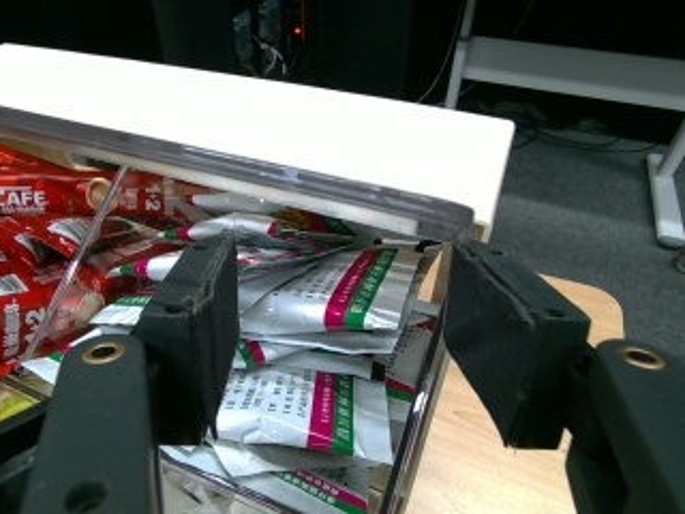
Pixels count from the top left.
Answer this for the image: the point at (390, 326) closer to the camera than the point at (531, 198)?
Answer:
yes
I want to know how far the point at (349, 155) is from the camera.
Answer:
16 cm
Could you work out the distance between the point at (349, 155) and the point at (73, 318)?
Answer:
12 cm
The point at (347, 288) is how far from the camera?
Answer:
16 cm
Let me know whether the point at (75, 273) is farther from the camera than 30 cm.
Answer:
no
